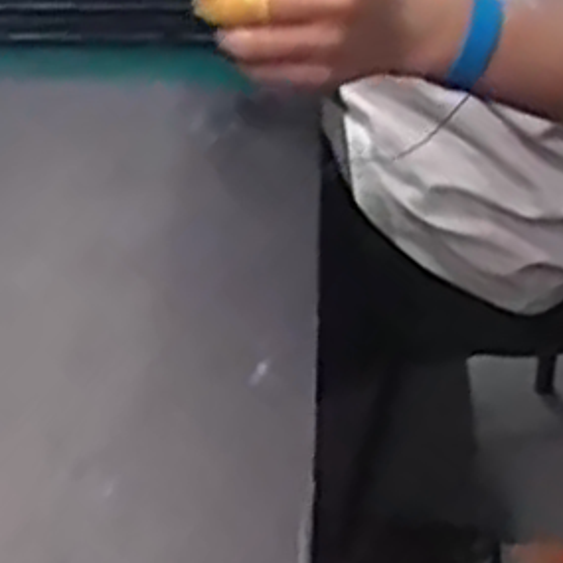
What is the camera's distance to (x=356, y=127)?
912mm

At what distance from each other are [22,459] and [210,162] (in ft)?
0.625

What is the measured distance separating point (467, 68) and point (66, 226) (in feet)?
0.862

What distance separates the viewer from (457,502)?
1208 mm

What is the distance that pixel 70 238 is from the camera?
1.887 feet

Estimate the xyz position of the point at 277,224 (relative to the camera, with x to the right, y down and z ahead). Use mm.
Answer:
(-2, -26, 610)

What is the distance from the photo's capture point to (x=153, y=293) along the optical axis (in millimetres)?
566

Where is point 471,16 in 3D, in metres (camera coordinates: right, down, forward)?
(0.098, -0.139, 0.706)

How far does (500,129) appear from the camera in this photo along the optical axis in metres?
0.873

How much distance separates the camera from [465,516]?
1.211 meters

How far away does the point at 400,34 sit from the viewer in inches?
27.33

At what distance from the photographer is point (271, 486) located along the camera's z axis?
51.0cm

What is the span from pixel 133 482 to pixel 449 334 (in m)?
0.536

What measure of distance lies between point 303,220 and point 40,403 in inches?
6.42

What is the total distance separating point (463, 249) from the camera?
89.9 cm

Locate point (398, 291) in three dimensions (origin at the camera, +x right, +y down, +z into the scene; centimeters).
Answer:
(8.2, 0.7, 95.7)

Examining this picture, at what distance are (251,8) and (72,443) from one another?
24.9 cm
